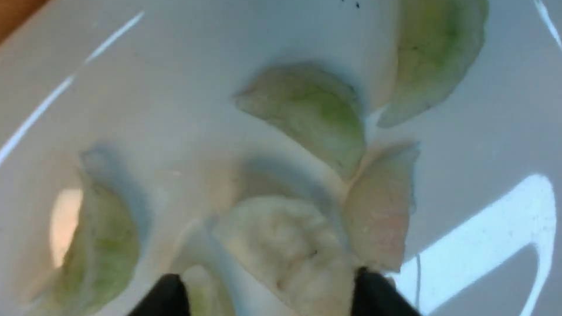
Query: The spot at pixel (400,91) closer than 0.4 m to the lens? (yes/no)
Result: Yes.
Query: the spot at pixel (493,158) vs the spot at pixel (70,72), which is further away
Result: The spot at pixel (493,158).
Query: The spot at pixel (435,182) is how far from the camera in m?
Result: 0.183 m.
